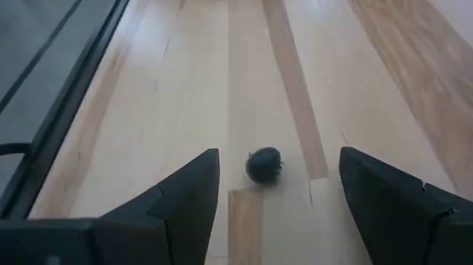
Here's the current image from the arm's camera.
Is the dark ball left or right of the gripper, and by how much? Give it in centimeters.

0.6 centimetres left.

What's the camera's distance to the dark ball? Give it in centimeters.

11.5 centimetres.

